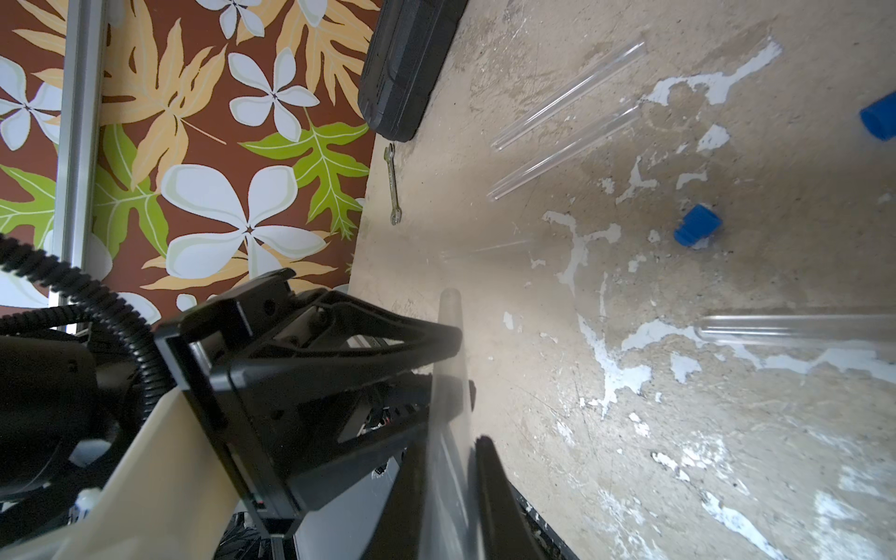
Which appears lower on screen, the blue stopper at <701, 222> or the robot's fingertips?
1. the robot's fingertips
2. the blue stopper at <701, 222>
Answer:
1. the robot's fingertips
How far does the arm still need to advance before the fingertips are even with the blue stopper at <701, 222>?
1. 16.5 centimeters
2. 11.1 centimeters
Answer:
2. 11.1 centimeters
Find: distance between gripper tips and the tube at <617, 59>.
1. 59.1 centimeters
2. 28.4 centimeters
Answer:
2. 28.4 centimeters
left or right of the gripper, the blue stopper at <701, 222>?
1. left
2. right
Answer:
2. right
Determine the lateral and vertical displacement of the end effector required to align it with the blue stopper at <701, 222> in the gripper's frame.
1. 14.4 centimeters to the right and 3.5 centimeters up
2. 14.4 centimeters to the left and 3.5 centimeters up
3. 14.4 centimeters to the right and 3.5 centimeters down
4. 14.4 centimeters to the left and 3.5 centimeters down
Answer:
1. 14.4 centimeters to the right and 3.5 centimeters up
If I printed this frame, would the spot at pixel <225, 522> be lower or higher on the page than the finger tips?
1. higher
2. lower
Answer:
2. lower
